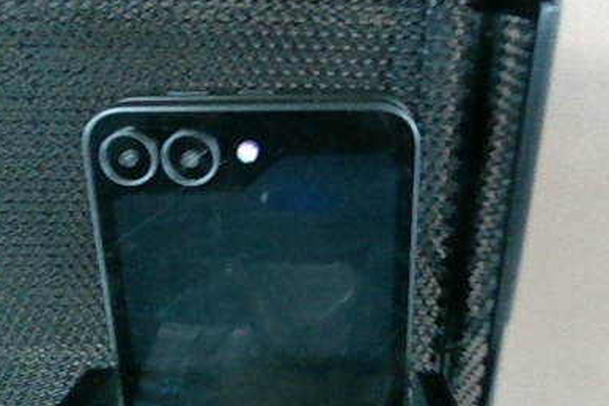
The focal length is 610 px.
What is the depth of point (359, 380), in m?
0.147
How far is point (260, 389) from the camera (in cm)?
14.9
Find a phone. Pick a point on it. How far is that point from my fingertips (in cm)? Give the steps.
Where the fingertips would meet: pixel (270, 395), depth ≈ 16.4 cm
Phone: pixel (255, 217), depth ≈ 13.4 cm
Ahead = object depth − fingertip depth = 13.4 − 16.4 = -3.0 cm
Right of the fingertips ≈ -0.1 cm
Down from the fingertips ≈ -5.0 cm
Total distance = √(ahead² + right² + down²) = √((-3.0)² + (-0.1)² + (-5.0)²) = 5.8 cm
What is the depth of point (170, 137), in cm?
13.0
